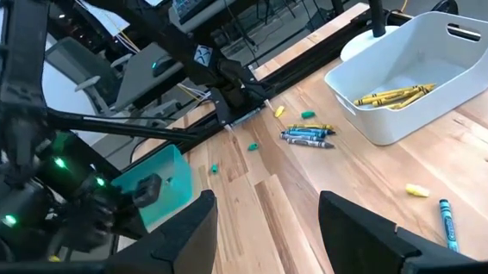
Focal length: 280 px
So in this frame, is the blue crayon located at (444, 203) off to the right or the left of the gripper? Right
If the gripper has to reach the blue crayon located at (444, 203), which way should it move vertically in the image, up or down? Down
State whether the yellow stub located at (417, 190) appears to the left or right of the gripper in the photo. Right
